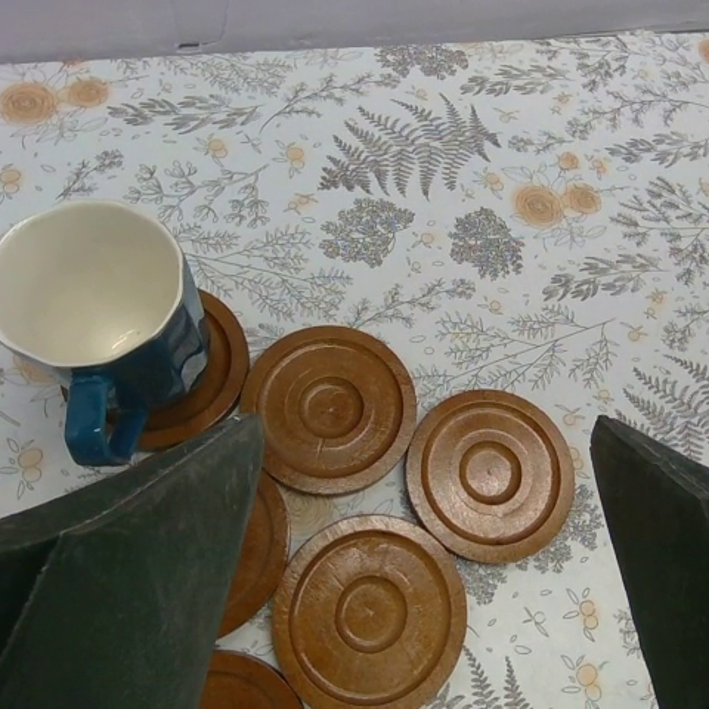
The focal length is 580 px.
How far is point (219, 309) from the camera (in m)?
0.373
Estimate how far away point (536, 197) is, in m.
0.464
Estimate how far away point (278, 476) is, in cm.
34.0
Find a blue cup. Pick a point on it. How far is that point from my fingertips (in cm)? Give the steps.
Where the fingertips would meet: at (427, 430), depth ~ 14.9 cm
Blue cup: at (92, 294), depth ~ 29.1 cm
Ahead = object depth - fingertip depth = 29.1 - 14.9 = 14.2 cm
Right of the fingertips ~ -17.1 cm
Down from the fingertips ~ -5.1 cm
Straight-line distance = sqrt(ahead**2 + right**2 + down**2) = sqrt(14.2**2 + (-17.1)**2 + (-5.1)**2) = 22.8 cm
